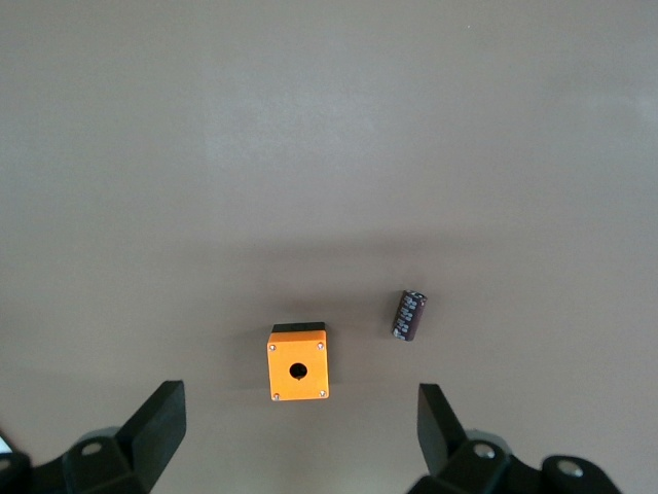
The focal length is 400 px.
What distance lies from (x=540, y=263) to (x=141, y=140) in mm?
545

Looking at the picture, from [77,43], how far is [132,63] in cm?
6.5

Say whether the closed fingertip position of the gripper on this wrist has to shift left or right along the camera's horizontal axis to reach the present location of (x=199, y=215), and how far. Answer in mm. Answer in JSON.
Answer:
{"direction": "left", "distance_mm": 159}

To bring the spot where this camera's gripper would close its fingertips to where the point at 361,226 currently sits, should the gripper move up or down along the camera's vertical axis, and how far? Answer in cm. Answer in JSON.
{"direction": "up", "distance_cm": 8.8}

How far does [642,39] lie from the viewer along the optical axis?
48.8cm

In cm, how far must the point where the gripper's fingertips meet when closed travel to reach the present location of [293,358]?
34.0

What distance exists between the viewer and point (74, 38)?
1.534ft

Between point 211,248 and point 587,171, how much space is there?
0.503m

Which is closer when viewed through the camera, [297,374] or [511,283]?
[297,374]

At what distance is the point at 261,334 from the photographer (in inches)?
21.46

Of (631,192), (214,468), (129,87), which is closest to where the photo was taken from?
(129,87)

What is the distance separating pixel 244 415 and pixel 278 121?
406 millimetres

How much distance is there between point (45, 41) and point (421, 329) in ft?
1.937

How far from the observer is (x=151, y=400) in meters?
0.133

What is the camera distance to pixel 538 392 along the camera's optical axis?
1.886ft

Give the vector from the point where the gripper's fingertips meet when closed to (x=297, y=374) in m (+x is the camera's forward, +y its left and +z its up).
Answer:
(0.340, 0.032, -0.099)

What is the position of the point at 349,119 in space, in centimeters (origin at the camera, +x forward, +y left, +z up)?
(49.6, -2.2, 16.0)

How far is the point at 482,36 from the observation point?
482 mm

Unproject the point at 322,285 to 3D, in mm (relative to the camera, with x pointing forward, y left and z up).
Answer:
(534, 12, -49)

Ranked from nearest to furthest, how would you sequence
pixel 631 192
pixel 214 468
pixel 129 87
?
pixel 129 87 < pixel 631 192 < pixel 214 468

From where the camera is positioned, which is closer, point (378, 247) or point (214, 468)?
point (378, 247)

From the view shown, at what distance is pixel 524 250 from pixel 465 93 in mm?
222

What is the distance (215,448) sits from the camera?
0.575m

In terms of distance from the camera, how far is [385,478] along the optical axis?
23.36 inches

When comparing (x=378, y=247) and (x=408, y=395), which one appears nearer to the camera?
(x=378, y=247)

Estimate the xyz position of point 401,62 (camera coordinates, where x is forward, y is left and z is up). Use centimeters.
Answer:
(48.5, -8.5, 22.8)

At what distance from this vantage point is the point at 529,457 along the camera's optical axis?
595 mm
